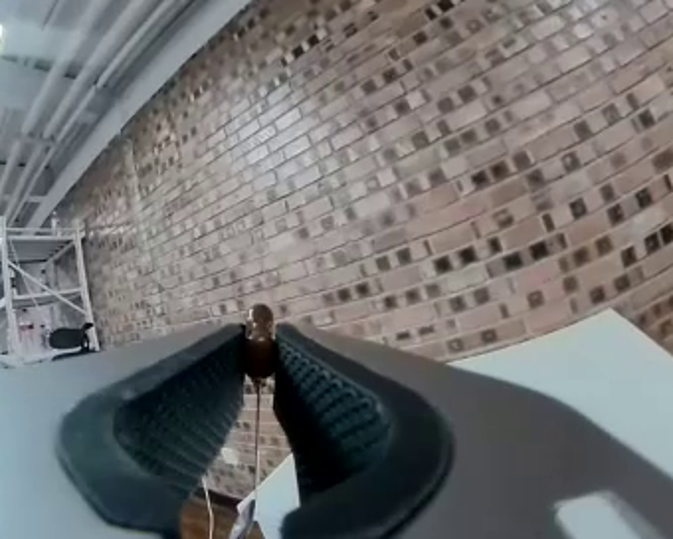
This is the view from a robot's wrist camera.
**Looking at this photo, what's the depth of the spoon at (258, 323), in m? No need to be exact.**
0.11

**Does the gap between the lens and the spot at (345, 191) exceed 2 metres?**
no

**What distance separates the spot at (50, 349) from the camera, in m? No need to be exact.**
1.45

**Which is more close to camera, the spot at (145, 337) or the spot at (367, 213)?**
spot at (367, 213)

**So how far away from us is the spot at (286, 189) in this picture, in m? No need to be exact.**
1.07

